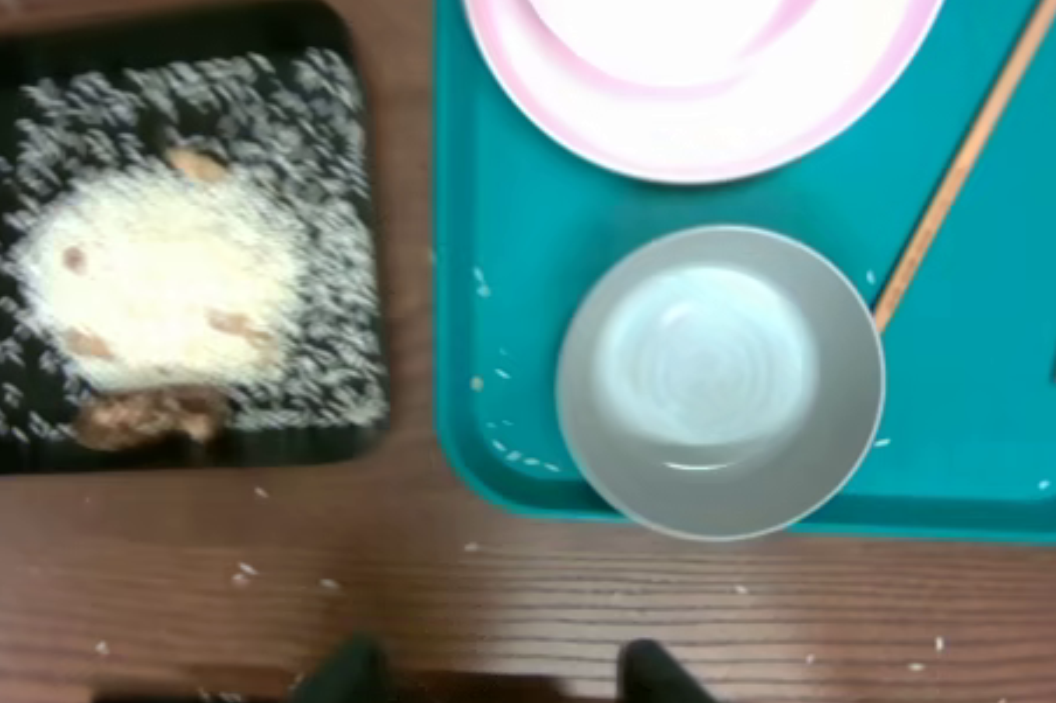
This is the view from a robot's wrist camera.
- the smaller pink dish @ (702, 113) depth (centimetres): 30.5
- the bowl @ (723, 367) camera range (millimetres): 318
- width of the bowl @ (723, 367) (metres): 0.124
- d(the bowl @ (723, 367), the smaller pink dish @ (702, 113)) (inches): 4.1
